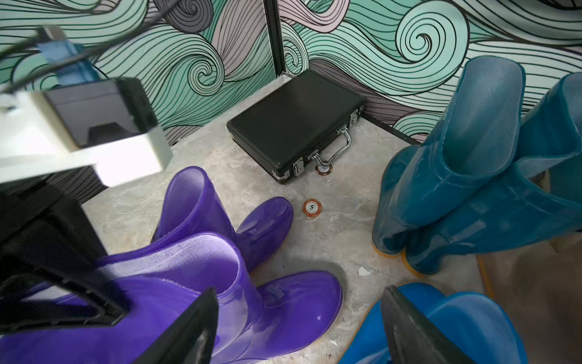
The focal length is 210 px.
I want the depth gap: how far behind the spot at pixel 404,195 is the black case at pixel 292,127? The black case at pixel 292,127 is farther by 24.2 centimetres.
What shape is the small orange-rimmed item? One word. Round
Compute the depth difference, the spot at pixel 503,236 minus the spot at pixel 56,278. It's 6.0 centimetres deeper.
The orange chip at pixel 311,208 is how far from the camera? The camera is 43.4 centimetres from the orange chip at pixel 311,208.
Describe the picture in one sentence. Pairs of shiny purple and blue boots stand on a grey surface with a black briefcase and a small round disc, in front of walls with a green and grey swirl pattern, with parts of a gripper visible at the edges.
